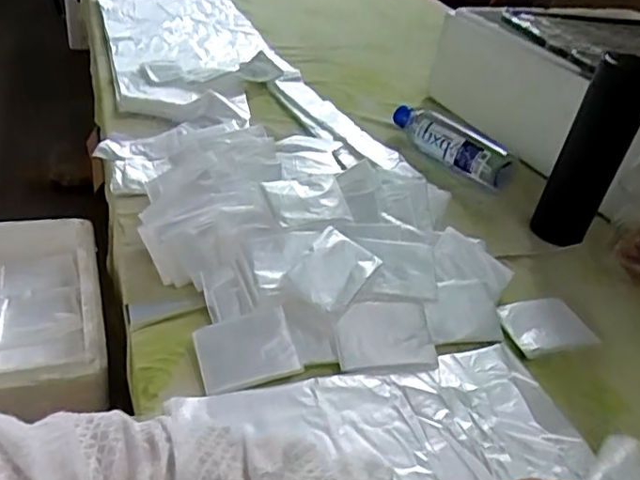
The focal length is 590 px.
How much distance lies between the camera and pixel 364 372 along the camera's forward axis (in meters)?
0.518

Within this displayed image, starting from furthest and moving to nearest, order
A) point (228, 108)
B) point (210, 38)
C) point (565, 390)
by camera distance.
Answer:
point (210, 38)
point (228, 108)
point (565, 390)

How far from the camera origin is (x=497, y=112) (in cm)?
103.4

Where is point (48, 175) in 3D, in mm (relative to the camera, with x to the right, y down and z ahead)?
(-822, -196, 1735)

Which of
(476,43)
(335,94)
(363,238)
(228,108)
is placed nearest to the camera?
(363,238)

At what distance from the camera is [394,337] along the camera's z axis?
538 mm

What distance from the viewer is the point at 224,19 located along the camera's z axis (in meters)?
1.322

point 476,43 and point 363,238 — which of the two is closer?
point 363,238

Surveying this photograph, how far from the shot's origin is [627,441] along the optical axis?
0.473 meters

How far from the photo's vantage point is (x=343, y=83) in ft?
3.605

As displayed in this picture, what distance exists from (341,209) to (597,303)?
0.290m

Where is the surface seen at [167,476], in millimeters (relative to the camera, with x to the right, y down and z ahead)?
(-67, 105, 256)

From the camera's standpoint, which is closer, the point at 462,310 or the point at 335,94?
the point at 462,310

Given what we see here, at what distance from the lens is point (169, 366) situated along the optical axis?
507 millimetres

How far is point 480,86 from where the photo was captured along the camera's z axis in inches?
40.07

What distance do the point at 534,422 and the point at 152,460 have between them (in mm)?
355

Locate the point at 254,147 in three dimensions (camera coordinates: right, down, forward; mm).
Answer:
(-80, -112, 705)

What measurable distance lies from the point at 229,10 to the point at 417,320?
3.427 feet

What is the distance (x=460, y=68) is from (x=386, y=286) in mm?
595

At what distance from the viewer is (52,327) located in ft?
2.121

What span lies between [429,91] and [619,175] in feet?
1.601

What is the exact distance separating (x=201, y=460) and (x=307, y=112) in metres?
0.776

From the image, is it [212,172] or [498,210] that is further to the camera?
[498,210]
